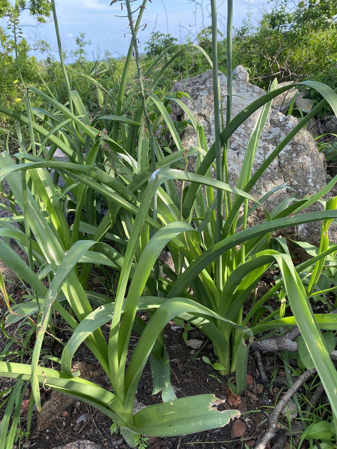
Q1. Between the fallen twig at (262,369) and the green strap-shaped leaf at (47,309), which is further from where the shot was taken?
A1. The fallen twig.

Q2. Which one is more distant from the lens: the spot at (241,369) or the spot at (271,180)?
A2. The spot at (271,180).

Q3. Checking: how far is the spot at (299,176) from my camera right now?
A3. 1135 millimeters.

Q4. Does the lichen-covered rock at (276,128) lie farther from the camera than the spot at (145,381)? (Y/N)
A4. Y.

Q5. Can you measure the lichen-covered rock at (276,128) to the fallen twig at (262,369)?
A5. 721 millimeters.

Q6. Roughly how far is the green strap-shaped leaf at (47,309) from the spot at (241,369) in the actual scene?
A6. 403 millimeters.

